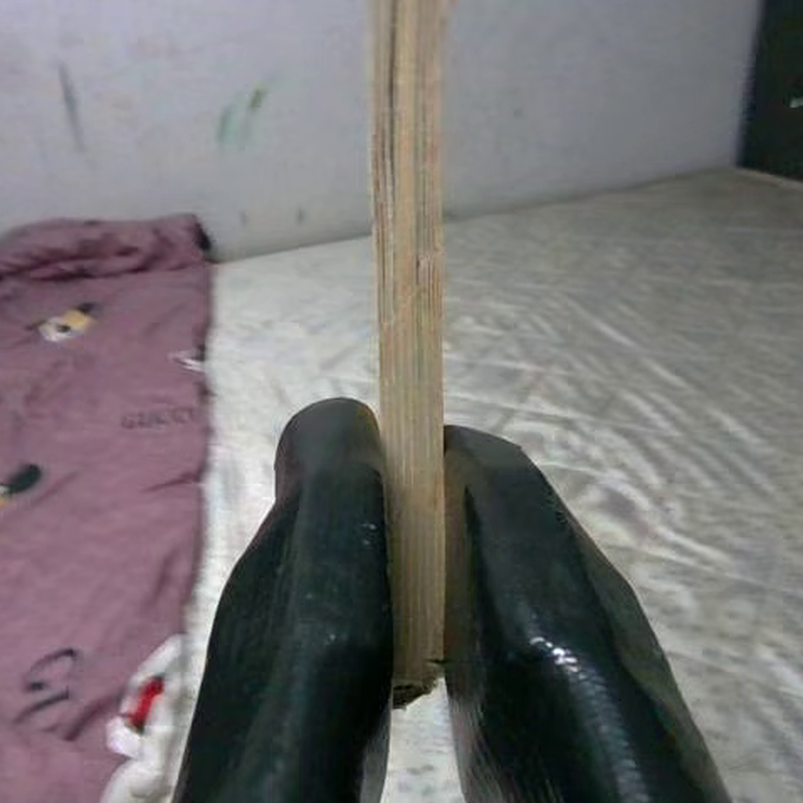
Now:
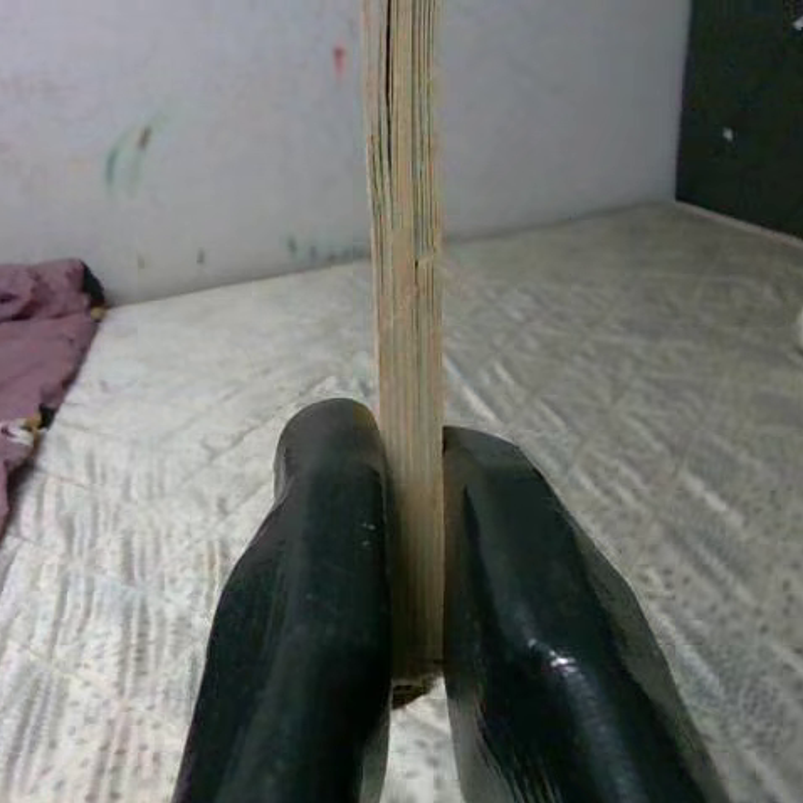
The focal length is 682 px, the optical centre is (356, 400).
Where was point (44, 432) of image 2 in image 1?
[205, 364]
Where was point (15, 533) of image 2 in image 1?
[217, 443]
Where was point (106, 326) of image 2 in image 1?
[221, 279]
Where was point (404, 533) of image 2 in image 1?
moved
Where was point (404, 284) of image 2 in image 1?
moved
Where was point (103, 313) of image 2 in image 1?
[213, 267]
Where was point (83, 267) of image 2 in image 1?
[195, 223]
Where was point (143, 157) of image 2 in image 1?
[255, 116]
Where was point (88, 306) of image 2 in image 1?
[202, 259]
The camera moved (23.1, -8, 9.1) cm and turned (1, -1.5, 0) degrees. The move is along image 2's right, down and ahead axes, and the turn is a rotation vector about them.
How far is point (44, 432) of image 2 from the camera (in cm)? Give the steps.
Match in image 1: (205, 364)
Lens distortion: small
Corrected for the turn = (205, 364) rotated by (-1, 1.5, 0) degrees = (224, 376)
Parallax in x = 224 - 44 = 180 px
Pixels from centre = 224 - 356 = -132 px
Depth = (focal length * move right - pixels from centre * move ahead) / parallax = (682 * 23.1 - (-132) * 9.1) / 180 = (15754.2 - (-1201.2)) / 180 = 16955.4 / 180 = 94.2 cm
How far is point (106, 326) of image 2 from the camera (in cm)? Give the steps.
Match in image 1: (221, 279)
Lens distortion: small
Corrected for the turn = (221, 279) rotated by (-1, 1.5, 0) degrees = (240, 292)
Parallax in x = 240 - 106 = 134 px
Pixels from centre = 240 - 356 = -116 px
Depth = (focal length * move right - pixels from centre * move ahead) / parallax = (682 * 23.1 - (-116) * 9.1) / 134 = (15754.2 - (-1055.6)) / 134 = 16809.8 / 134 = 125.4 cm
